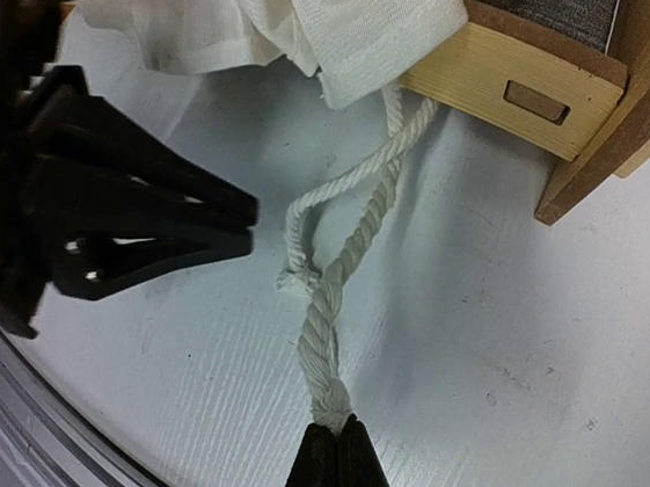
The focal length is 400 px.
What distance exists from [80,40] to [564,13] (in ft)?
1.280

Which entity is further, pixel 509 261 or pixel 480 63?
pixel 509 261

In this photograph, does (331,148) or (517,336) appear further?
(331,148)

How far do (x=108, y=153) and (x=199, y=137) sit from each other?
11.1cm

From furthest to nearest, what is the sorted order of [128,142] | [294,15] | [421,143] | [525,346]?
[421,143] > [525,346] > [128,142] > [294,15]

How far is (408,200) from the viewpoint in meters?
0.189

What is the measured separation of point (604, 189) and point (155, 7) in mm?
220

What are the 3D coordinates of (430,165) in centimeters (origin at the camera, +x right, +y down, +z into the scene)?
(5.2, -3.9, 19.0)

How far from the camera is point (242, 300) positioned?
0.202m

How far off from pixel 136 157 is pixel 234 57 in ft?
0.160

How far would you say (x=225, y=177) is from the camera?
21.9 cm

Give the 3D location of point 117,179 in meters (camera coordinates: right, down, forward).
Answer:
(-0.067, -0.021, 0.116)

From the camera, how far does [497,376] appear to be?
0.534 ft

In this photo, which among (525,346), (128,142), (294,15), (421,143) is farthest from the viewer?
(421,143)

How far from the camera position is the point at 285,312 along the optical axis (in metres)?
0.195

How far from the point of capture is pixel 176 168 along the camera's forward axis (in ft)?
0.433

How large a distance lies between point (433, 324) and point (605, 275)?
0.288 ft

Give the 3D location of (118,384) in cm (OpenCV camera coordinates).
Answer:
(-12.8, 8.7, 21.4)

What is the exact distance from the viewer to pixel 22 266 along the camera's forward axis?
11.5 centimetres

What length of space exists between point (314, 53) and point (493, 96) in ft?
0.212

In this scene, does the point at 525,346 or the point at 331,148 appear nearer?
the point at 525,346

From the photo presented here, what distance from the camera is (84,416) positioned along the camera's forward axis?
21.8 centimetres

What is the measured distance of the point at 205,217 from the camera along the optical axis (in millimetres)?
131
